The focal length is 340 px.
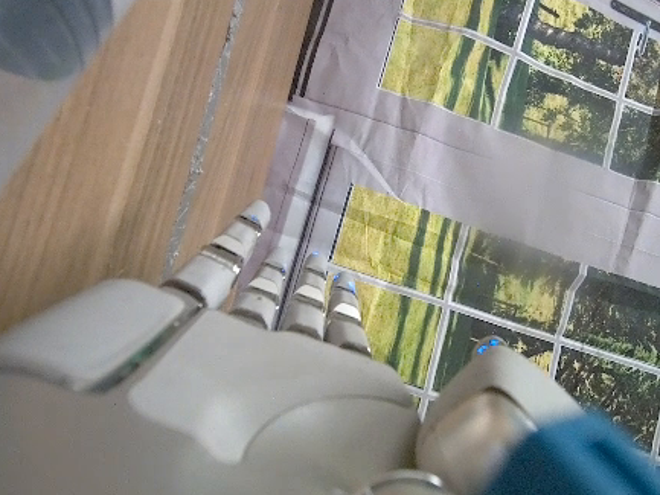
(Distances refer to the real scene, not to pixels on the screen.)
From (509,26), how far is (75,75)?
62.6 cm

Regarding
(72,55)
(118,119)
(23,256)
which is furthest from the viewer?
(118,119)

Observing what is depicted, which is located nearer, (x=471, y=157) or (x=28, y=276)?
(x=28, y=276)

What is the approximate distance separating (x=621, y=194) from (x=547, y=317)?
0.220m

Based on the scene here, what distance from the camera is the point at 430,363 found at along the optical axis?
0.514 metres

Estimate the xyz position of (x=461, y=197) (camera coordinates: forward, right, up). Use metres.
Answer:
(0.529, 0.211, 0.074)

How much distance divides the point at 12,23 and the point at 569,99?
0.670 meters

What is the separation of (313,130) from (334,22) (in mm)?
170

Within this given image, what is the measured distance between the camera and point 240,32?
0.962ft

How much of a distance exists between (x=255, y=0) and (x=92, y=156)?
8.83 inches

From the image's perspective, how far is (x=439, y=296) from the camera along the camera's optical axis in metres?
0.523

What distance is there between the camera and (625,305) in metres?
0.516

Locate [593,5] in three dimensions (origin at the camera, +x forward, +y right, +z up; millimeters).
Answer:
(533, 436, 369)

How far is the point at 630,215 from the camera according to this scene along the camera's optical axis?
1.688ft

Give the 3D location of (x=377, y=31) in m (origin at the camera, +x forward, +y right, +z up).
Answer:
(0.544, 0.078, 0.319)

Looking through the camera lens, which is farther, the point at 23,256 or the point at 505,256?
the point at 505,256

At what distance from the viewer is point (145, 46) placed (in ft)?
0.593

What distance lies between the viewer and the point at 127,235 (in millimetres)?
208

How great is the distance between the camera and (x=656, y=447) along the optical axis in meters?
0.509

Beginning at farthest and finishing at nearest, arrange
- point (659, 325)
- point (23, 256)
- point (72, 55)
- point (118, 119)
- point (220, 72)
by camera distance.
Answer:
point (659, 325) > point (220, 72) > point (118, 119) > point (23, 256) > point (72, 55)

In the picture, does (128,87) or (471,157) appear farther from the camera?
(471,157)

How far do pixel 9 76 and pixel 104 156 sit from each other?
0.345 feet

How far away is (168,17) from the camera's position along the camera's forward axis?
7.61 inches
